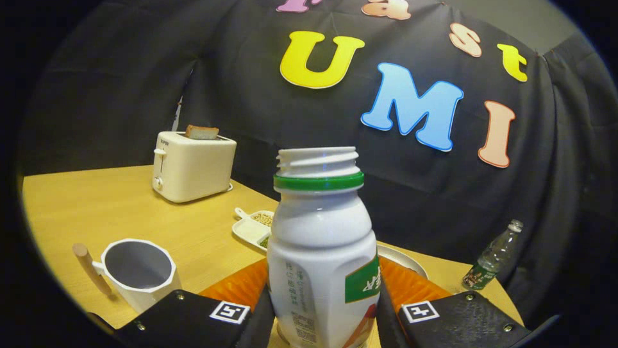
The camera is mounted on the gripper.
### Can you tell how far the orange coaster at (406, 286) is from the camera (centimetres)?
8.8

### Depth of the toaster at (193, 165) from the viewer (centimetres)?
43.5

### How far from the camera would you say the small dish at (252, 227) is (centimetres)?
40.1

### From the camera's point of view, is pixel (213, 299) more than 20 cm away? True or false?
False

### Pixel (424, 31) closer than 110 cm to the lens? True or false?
True

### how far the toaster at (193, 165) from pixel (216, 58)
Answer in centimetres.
67.5

